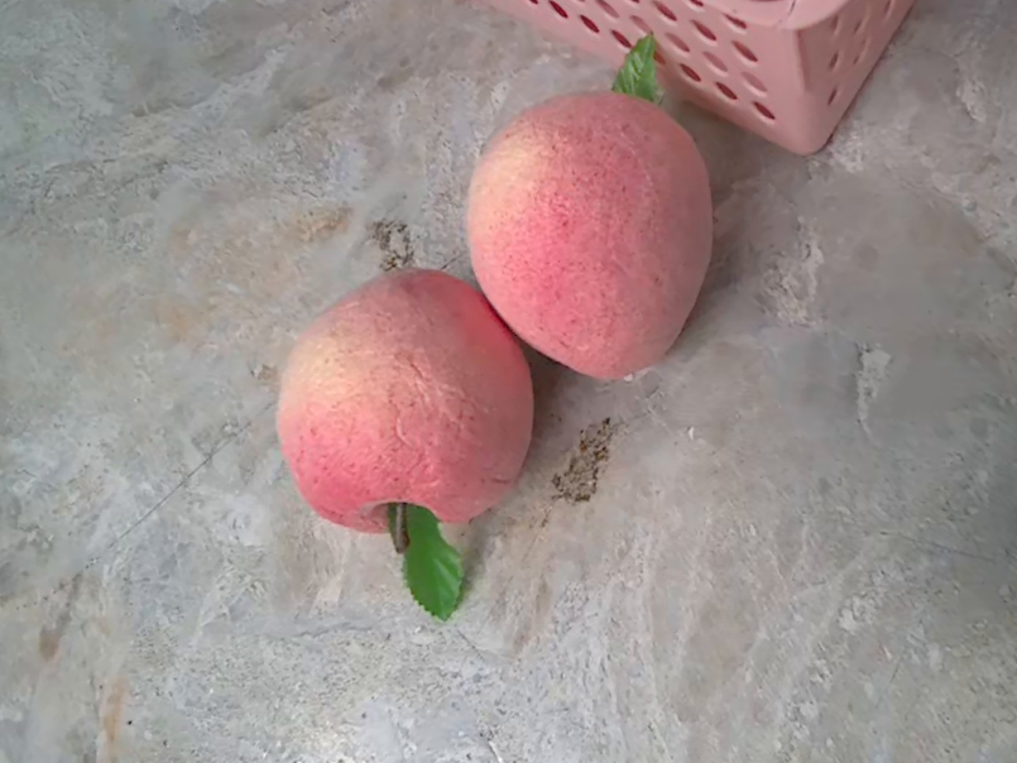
**How far is the peach @ <585, 211> from me, looking through this camera (cm)? Round it.**
23 cm

**Would a 10 cm slot accommodate the peach @ <585, 211> widthwise?**
yes

**i need the depth for the pink basket
Use cm. Round it.**
22 cm

